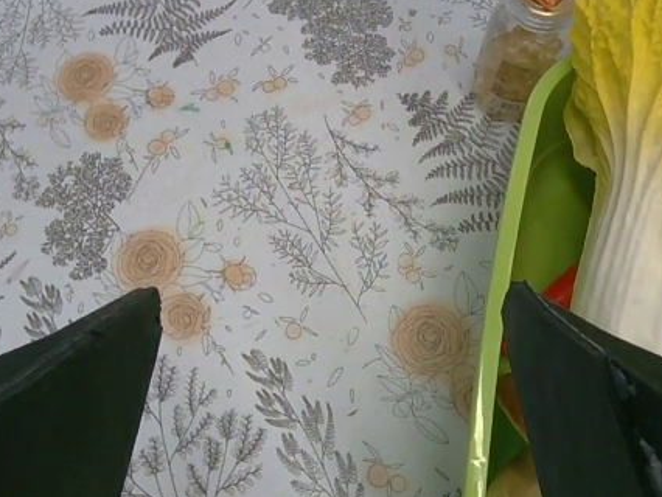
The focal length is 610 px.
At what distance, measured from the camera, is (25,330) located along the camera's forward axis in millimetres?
353

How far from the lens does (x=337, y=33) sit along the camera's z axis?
1.381ft

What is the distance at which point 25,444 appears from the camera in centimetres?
8.7

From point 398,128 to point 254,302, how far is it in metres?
0.145

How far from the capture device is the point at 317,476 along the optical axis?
0.321 metres

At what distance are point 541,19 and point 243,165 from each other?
0.635 feet

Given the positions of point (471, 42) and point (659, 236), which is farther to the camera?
point (471, 42)

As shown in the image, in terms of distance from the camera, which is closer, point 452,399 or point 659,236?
point 659,236

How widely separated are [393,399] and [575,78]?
0.643ft

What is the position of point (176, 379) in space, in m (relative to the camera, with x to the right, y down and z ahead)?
(-0.085, 0.072, 0.341)

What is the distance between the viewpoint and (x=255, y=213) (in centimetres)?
37.4

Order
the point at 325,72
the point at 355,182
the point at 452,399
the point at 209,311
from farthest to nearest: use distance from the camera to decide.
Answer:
the point at 325,72 → the point at 355,182 → the point at 209,311 → the point at 452,399

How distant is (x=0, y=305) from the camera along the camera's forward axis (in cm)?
35.9

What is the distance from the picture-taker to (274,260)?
36.4 centimetres

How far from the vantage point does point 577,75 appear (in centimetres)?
30.4

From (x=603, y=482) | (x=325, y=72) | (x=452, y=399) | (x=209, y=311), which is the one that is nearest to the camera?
(x=603, y=482)

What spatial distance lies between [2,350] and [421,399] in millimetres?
238

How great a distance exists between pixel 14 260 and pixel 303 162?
0.185 m

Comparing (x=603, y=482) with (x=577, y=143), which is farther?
(x=577, y=143)

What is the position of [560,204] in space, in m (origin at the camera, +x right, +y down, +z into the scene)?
(0.137, -0.027, 0.362)

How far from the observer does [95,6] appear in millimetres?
436

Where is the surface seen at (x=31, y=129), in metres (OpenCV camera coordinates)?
(-0.198, -0.079, 0.401)

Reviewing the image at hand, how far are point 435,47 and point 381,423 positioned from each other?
25.1 centimetres
